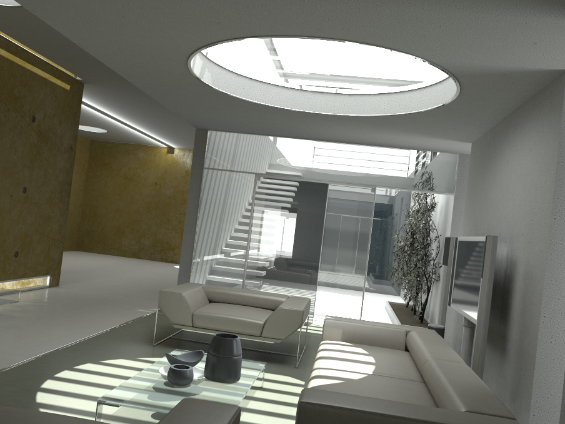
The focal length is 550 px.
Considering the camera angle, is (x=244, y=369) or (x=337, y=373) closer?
(x=337, y=373)

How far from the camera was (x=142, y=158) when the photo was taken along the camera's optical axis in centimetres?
1601

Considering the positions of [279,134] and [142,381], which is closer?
[142,381]

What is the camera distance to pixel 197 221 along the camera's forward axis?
838 cm

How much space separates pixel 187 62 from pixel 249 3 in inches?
61.1

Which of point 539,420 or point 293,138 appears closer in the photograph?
point 539,420

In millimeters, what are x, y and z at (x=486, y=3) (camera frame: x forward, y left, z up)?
(3106, -1132, 1156)

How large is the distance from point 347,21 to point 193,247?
17.7ft

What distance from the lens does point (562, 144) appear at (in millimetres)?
3997

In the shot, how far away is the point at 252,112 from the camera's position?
6801mm

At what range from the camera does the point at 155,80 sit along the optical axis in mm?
5747

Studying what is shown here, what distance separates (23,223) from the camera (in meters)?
7.72

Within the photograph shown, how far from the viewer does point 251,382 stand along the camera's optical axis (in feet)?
13.1

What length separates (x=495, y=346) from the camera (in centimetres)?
500

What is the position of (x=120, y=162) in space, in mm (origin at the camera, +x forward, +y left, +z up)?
(16086, 4725, 1446)

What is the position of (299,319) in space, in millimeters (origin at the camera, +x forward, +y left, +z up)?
(5386, -161, -1043)

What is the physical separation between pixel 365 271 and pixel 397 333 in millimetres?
3126

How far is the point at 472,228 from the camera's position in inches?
257

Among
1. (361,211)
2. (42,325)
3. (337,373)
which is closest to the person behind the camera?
(337,373)

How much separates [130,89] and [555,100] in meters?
6.74

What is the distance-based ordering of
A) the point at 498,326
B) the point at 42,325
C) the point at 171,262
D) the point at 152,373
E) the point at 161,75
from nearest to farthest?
the point at 152,373 < the point at 498,326 < the point at 161,75 < the point at 42,325 < the point at 171,262

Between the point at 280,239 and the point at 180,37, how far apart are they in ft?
14.3

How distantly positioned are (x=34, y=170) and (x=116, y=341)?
347 cm
